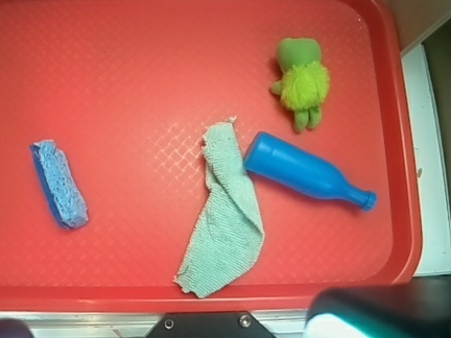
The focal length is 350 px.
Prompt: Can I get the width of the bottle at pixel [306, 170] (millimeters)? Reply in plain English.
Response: A gripper closing on the bottle at pixel [306, 170] needs an opening of about 32 mm.

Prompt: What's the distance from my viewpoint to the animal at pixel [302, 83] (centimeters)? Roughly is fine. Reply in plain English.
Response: From the lens, the animal at pixel [302, 83] is about 27 cm away.

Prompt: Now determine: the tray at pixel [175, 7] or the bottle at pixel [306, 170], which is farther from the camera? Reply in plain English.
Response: In this photo, of the tray at pixel [175, 7] and the bottle at pixel [306, 170], the more distant one is the tray.

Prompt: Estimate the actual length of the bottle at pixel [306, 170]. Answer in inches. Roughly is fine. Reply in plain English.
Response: From one end to the other, the bottle at pixel [306, 170] is roughly 4 in.

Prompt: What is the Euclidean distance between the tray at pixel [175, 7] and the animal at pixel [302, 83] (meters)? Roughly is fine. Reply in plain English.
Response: The distance separating the tray at pixel [175, 7] and the animal at pixel [302, 83] is roughly 0.13 m.

